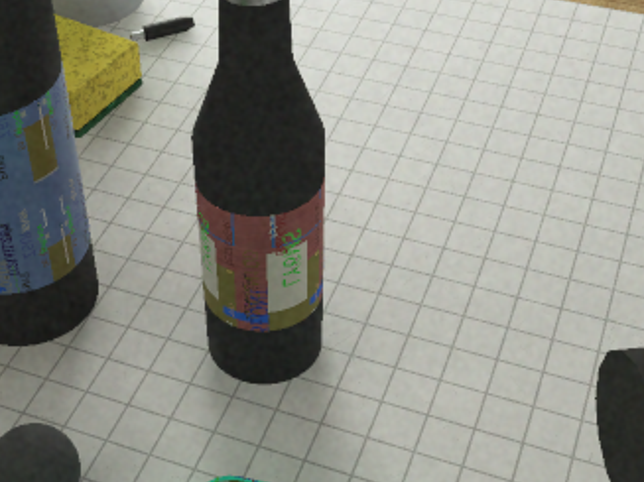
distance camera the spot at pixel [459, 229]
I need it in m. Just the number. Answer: 0.682
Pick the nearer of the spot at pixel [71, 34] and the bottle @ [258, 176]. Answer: bottle @ [258, 176]
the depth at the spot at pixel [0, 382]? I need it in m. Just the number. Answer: 0.594
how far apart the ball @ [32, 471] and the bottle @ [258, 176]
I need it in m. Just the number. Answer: 0.163
